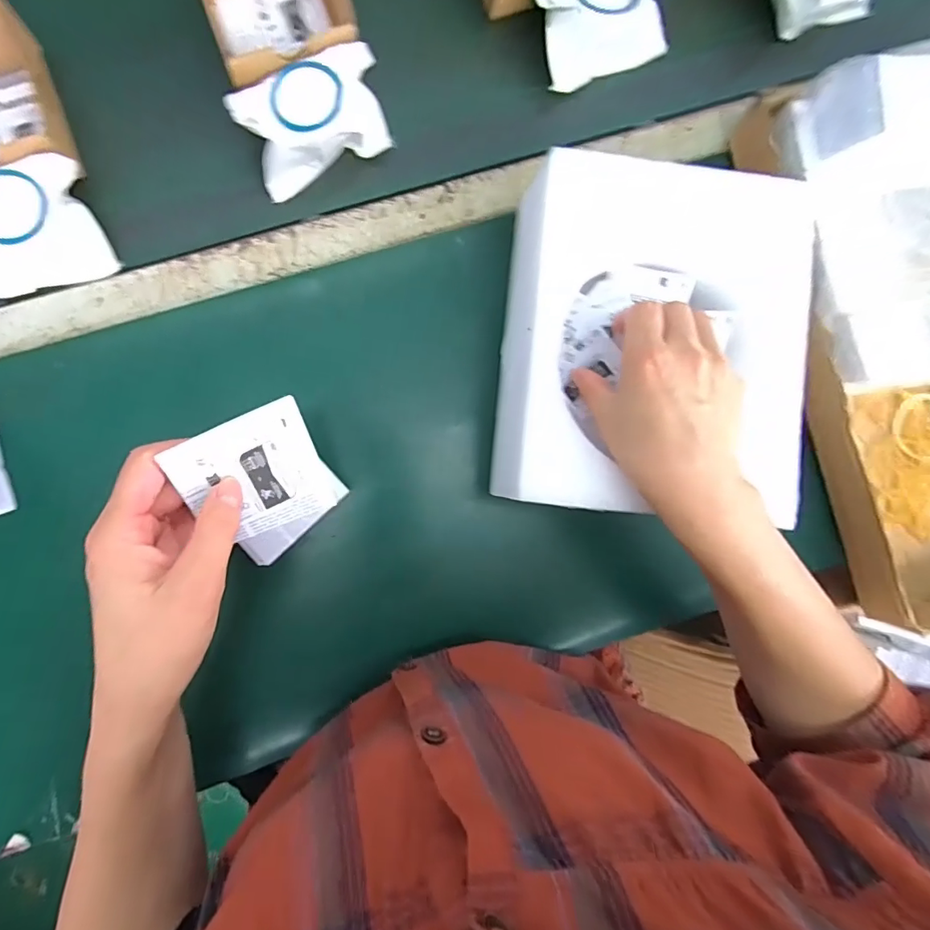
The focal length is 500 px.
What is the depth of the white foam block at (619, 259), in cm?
36.0
